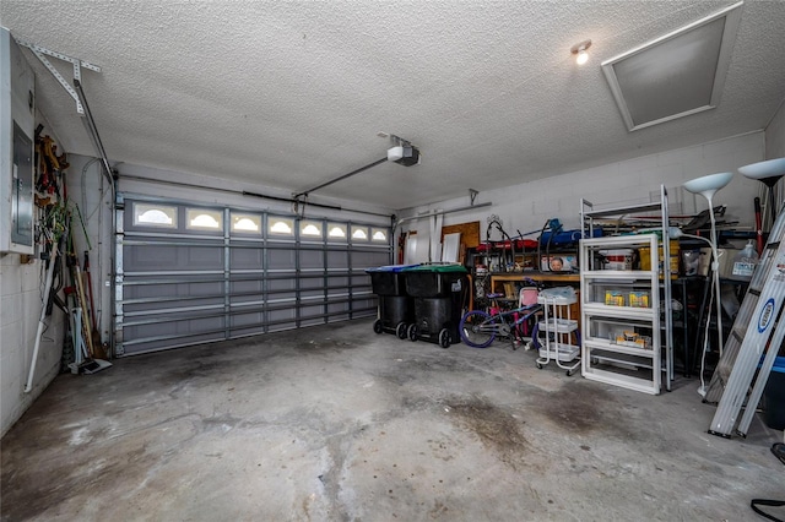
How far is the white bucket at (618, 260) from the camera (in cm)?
331.1
